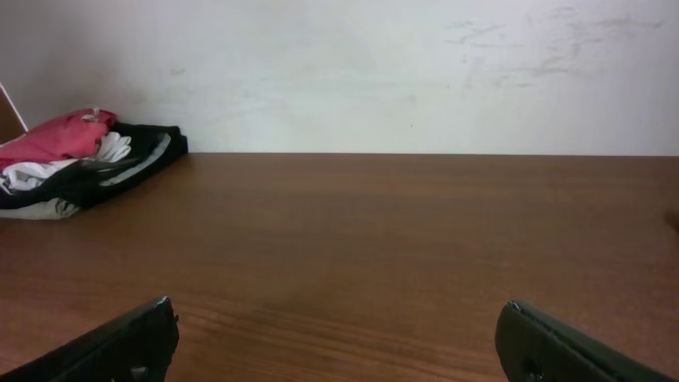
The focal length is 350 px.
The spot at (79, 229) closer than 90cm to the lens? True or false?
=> true
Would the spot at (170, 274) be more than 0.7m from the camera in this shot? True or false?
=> false
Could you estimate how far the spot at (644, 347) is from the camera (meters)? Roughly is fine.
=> 0.26m
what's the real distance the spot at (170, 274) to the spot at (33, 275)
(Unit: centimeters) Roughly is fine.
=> 18cm
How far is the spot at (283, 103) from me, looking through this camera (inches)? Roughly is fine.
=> 25in
